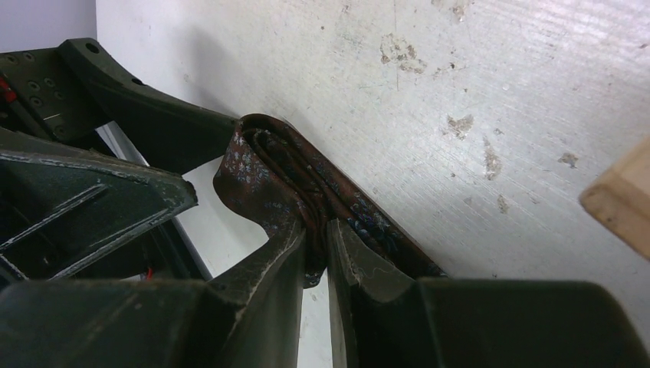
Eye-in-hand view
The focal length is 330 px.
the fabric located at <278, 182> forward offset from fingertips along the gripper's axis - 2 centimetres
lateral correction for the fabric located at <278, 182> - Left
